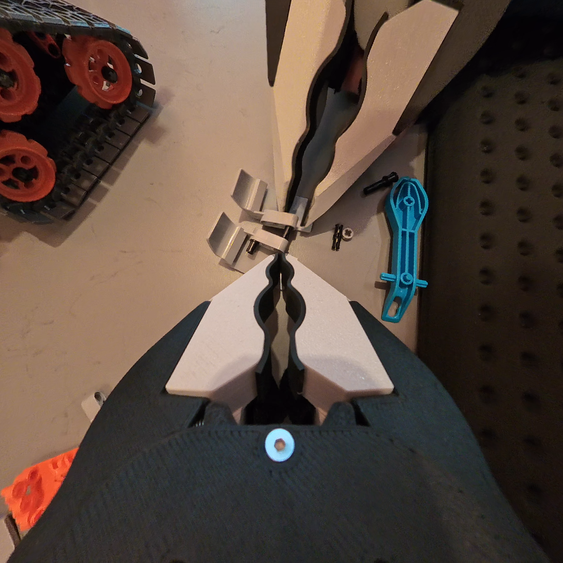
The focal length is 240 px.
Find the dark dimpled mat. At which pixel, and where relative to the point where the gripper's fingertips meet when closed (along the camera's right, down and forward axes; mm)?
[499, 274], offset (127, 11, -15)

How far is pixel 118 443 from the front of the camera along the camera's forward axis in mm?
53

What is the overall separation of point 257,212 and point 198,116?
93mm

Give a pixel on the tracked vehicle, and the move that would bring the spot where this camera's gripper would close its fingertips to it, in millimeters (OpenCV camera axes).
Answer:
[57,122], offset (-151, -92, 8)

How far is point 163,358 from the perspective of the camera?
7.2 centimetres

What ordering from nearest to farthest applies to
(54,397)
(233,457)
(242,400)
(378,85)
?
(233,457), (242,400), (378,85), (54,397)

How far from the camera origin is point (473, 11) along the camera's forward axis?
0.084 metres

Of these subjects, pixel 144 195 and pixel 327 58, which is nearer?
pixel 327 58

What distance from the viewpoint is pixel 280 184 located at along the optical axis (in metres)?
0.137

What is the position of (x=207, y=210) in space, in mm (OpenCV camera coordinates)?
(-50, -48, 160)

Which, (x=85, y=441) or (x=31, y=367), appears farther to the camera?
(x=31, y=367)

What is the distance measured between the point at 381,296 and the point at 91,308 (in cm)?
18.2

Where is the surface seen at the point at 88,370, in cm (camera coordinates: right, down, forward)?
(-11.4, 5.3, 13.9)

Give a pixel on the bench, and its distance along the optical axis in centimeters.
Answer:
[170,304], 14.8 centimeters

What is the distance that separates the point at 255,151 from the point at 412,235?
121mm

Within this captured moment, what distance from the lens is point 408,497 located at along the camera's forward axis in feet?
0.138

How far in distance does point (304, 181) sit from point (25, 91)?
0.506ft

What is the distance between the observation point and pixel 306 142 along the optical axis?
128 millimetres

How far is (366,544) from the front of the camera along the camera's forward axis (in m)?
0.038

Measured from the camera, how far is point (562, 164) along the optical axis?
152 millimetres
